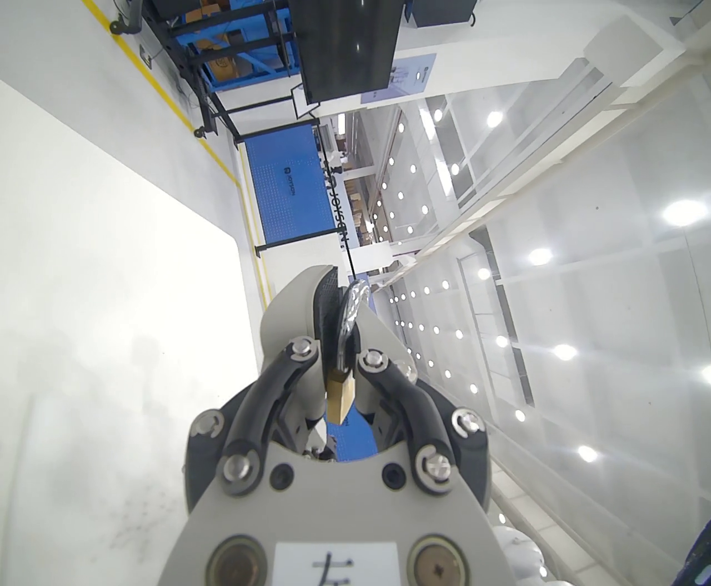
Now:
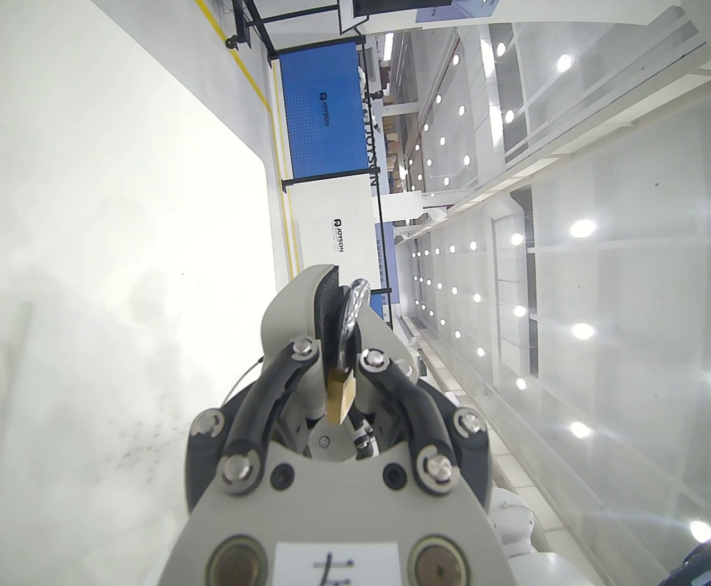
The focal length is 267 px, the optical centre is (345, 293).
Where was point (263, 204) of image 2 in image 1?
[238, 276]
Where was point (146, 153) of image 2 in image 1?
[131, 250]
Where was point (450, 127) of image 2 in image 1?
[405, 183]
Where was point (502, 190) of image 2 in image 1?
[461, 232]
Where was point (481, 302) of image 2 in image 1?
[464, 338]
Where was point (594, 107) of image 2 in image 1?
[526, 152]
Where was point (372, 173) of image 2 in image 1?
[340, 231]
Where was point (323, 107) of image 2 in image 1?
[288, 180]
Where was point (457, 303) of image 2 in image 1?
[441, 342]
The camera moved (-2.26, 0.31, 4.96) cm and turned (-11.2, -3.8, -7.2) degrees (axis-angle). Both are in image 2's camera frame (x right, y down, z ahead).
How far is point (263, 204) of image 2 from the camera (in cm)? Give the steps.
In image 1: (238, 276)
Lens distortion: small
Corrected for the turn = (238, 276) rotated by (11.2, 3.8, 7.2) degrees = (261, 211)
Parallax in y = 211 − 204 = 7 px, too small to triangulate
Depth by eye ≈ 67.3 cm
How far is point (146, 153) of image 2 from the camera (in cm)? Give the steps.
In image 1: (131, 250)
Lens distortion: too large to triangulate
Depth by eye ≈ 30.2 cm
